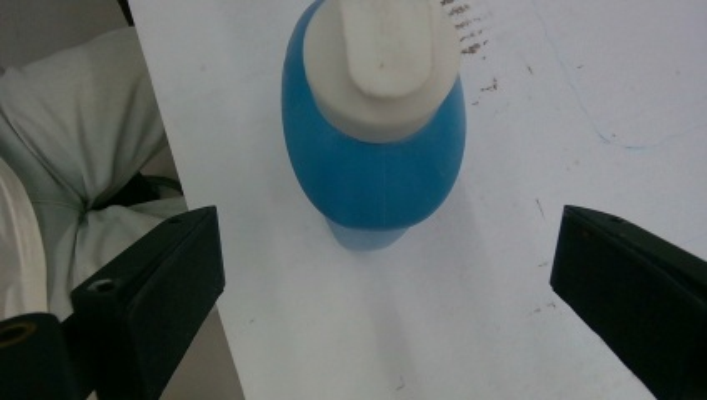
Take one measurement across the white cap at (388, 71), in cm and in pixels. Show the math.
Physical size ≈ 3.0 cm
Opposite edges: (305, 71), (457, 71)
Apparent size = 457 − 305 = 152 px
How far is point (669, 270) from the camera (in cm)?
6.6
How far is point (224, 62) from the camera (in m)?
0.276
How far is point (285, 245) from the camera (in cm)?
25.5
